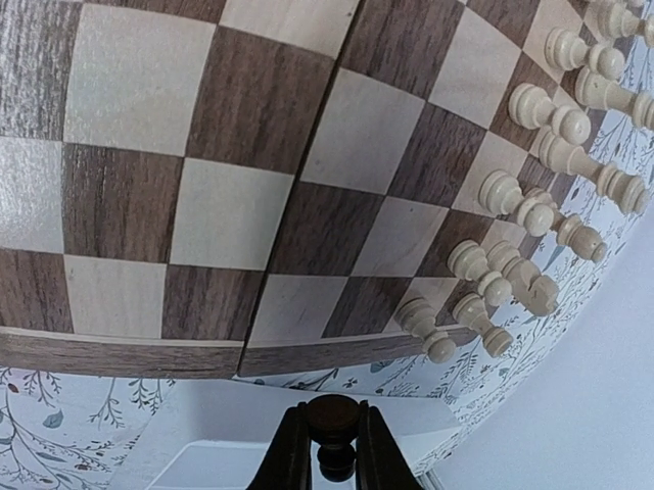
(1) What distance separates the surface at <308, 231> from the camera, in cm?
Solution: Approximately 9.9 cm.
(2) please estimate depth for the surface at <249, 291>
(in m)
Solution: Close to 0.103 m.
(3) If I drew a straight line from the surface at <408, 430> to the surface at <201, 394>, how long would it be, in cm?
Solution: Estimated: 15.7 cm.
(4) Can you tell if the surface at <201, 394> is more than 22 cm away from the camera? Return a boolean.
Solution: False
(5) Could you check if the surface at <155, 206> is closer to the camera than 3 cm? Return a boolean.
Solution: False
